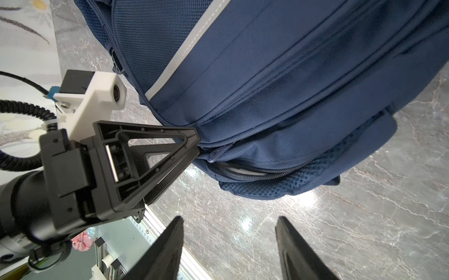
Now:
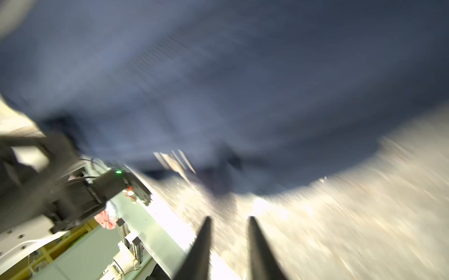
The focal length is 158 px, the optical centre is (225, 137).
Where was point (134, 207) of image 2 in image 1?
[121, 224]
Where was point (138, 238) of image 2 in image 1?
[118, 260]
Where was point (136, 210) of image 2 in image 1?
[122, 227]
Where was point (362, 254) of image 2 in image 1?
[357, 265]
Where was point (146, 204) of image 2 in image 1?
[138, 221]
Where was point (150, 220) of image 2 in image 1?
[137, 238]
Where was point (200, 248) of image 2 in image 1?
on the gripper
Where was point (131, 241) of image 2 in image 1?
[109, 265]
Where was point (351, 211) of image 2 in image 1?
[348, 224]
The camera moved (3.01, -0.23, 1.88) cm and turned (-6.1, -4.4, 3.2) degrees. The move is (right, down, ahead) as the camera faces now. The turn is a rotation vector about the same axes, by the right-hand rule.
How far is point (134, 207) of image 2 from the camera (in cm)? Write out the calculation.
Same point in image 1: (121, 224)
Lens distortion: small, but non-square pixels can throw off triangulation
Depth ≈ 55.6 cm
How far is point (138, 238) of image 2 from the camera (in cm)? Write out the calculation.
Same point in image 1: (118, 260)
Lens distortion: small, but non-square pixels can throw off triangulation
Depth ≈ 74.2 cm
